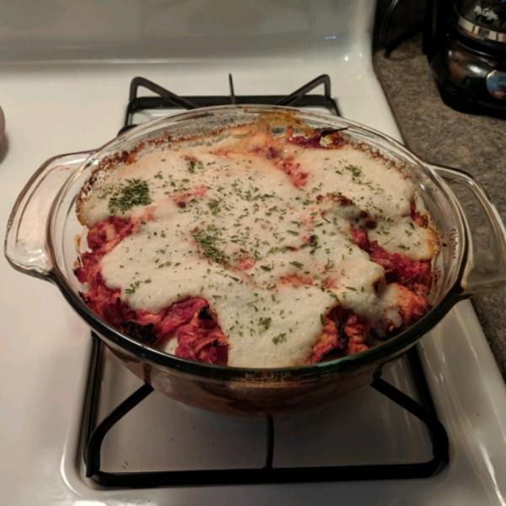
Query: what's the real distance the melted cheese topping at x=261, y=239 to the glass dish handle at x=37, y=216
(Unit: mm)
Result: Around 131 mm.
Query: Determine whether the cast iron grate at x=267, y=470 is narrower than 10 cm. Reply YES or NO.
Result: NO
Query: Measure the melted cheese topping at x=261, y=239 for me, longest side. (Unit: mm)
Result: Somewhere around 203 mm.
